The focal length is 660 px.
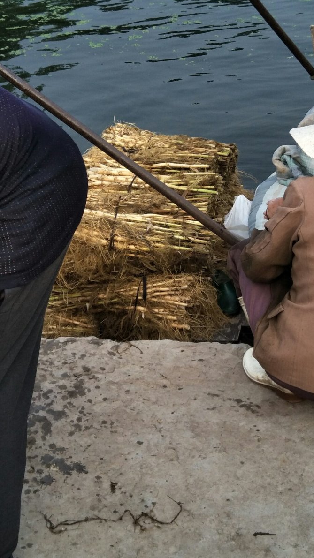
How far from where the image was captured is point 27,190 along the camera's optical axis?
1.90 meters

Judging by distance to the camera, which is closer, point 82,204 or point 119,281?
point 82,204

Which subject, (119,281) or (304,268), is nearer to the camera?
(304,268)

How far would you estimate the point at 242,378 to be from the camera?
313cm

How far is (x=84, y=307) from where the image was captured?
426 centimetres

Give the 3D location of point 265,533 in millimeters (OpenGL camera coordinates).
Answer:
(382, -894, -2334)

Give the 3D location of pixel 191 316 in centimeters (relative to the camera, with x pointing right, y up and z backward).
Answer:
(21, -23, -409)

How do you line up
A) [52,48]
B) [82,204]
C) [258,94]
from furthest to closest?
[52,48] > [258,94] > [82,204]

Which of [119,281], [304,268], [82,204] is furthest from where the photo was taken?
[119,281]

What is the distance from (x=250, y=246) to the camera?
2.93 m

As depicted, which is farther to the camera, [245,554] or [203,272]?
[203,272]

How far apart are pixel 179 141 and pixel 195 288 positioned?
127 centimetres

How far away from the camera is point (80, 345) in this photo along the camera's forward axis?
3360 millimetres

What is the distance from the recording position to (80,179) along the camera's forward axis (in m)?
2.10

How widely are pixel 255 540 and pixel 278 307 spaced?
96 cm

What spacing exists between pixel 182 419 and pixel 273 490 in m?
0.54

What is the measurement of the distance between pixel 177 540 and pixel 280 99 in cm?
836

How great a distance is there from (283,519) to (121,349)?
125 centimetres

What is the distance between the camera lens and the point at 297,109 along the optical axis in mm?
9356

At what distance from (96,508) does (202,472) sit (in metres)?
0.44

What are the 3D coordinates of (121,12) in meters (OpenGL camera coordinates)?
(-0.73, 5.54, -13.79)

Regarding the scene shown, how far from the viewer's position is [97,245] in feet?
13.2

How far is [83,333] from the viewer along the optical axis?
425cm
